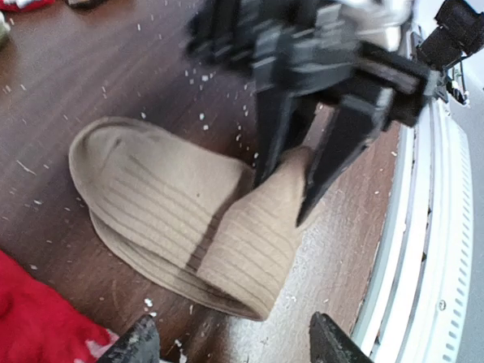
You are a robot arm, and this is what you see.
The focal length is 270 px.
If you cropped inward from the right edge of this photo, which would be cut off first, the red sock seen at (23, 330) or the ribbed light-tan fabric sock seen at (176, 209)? The ribbed light-tan fabric sock.
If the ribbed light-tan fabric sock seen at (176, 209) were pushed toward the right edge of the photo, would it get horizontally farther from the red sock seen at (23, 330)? Yes.
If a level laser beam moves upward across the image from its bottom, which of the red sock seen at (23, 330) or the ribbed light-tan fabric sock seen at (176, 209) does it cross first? The red sock.
